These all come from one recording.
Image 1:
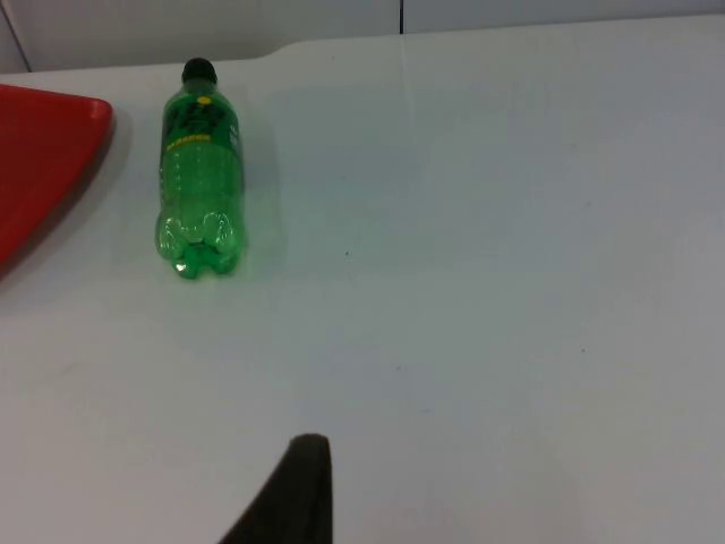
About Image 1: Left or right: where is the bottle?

left

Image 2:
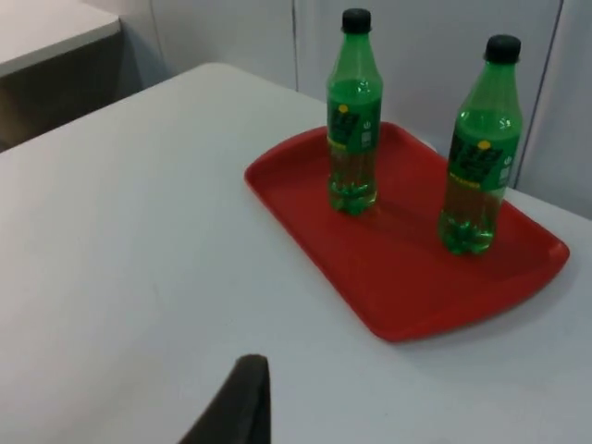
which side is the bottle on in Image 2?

right

